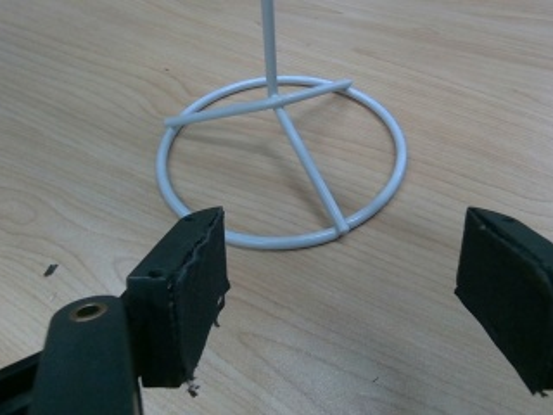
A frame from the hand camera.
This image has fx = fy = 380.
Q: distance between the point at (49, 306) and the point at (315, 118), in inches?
6.5 inches
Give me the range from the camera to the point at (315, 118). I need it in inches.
9.0 inches
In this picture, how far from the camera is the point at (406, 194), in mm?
184 millimeters
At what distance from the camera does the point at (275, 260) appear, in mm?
165 millimeters
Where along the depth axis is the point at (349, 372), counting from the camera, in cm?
13.2 centimeters
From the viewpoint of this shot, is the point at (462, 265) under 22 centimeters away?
Yes
